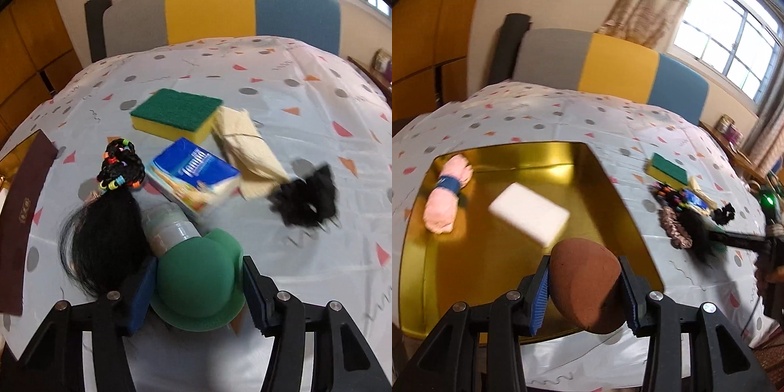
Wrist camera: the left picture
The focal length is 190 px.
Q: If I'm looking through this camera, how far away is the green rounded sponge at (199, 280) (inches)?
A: about 3.9 in
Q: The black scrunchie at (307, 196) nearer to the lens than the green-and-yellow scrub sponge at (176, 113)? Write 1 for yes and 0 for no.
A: 1
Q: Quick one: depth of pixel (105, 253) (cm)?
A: about 10.9 cm
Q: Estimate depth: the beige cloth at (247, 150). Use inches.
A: about 6.2 in
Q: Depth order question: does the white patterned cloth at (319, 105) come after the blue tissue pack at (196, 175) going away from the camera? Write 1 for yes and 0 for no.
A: 1
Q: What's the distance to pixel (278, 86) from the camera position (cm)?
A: about 26.6 cm
